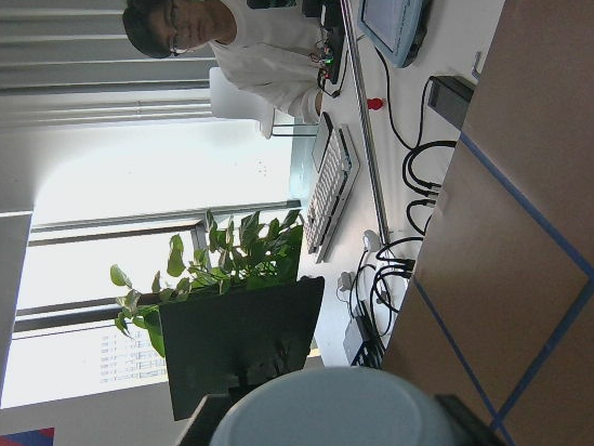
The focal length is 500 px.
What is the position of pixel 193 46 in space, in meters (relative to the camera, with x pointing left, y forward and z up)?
(0.297, 1.451, 0.507)

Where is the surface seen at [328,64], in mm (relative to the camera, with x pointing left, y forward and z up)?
(-73, 1181, 369)

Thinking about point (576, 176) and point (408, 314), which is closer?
point (576, 176)

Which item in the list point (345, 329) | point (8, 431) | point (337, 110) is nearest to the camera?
point (337, 110)

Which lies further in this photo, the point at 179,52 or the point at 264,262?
the point at 264,262

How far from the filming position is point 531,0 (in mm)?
470

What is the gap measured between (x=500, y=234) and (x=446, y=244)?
11.0cm

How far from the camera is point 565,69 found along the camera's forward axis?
17.37 inches

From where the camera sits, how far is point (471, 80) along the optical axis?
0.691 meters

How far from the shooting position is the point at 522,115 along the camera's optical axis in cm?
49.8

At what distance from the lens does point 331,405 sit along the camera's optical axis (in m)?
0.127

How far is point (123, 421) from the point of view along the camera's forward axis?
2.430 m

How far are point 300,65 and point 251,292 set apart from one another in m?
0.873

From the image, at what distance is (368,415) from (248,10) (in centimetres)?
149.9

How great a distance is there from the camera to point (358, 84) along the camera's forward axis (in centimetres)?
92.0

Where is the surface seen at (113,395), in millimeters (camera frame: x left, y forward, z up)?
(938, 2536, -880)

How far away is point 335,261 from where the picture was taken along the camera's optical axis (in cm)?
130.8

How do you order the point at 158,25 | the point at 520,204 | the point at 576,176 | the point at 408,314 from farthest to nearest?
the point at 158,25 > the point at 408,314 > the point at 520,204 > the point at 576,176

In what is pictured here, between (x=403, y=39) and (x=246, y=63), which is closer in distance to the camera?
(x=403, y=39)

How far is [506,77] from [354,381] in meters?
0.466

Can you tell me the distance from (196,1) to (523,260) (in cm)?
125.5

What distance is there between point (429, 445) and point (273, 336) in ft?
3.130

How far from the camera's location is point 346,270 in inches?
48.81
